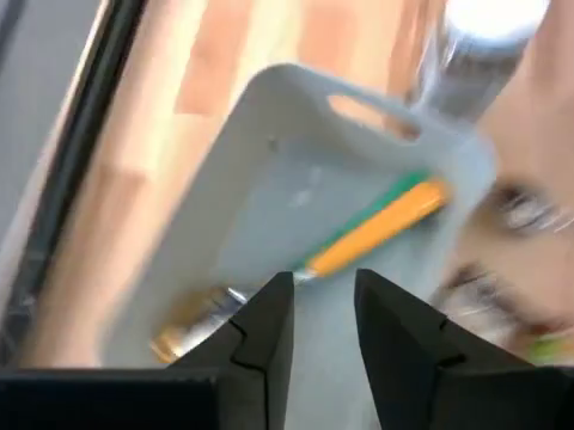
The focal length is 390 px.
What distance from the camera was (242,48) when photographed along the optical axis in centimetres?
31.1

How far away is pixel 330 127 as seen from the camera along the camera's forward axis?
0.26 meters

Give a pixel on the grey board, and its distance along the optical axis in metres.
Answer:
(261, 190), 0.276 metres

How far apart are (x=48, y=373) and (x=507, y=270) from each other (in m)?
0.27

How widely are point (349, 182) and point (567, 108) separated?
0.16 m

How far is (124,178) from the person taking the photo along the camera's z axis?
11.62 inches

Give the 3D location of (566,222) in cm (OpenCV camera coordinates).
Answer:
(18.5, 0.5, 25.2)

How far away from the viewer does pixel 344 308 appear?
0.25m

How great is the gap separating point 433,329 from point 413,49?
0.28 metres

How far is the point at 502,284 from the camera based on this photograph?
24.8 cm

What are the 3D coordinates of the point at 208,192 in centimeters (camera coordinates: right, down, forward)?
(-4.5, -1.3, 22.4)

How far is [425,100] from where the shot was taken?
0.25 metres

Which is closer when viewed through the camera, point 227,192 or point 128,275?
point 227,192

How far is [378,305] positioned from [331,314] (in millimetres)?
176

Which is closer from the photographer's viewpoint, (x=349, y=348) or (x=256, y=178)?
(x=349, y=348)

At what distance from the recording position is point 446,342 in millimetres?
65

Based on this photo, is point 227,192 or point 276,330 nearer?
point 276,330

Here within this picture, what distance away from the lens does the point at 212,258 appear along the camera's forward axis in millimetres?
263
